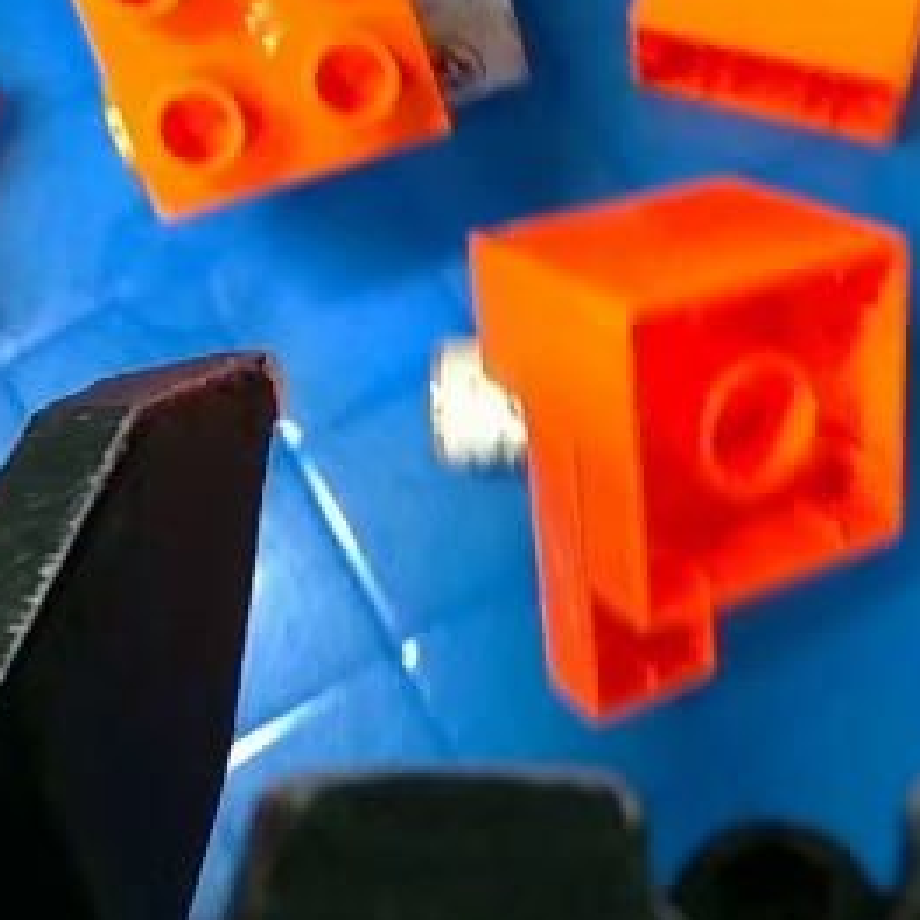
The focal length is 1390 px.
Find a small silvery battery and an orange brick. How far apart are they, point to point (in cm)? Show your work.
Small silvery battery: pixel (470, 407), depth ≈ 13.8 cm
Orange brick: pixel (697, 421), depth ≈ 11.9 cm
Offset in the image plane ≈ 2.1 cm
Depth offset = 13.8 - 11.9 = 1.9 cm
Total distance = sqrt(offset in the image plane^2 + depth offset^2) = sqrt(2.1^2 + 1.9^2) = 2.8 cm
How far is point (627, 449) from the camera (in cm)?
11.6
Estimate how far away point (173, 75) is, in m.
0.129
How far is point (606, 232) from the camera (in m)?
0.129
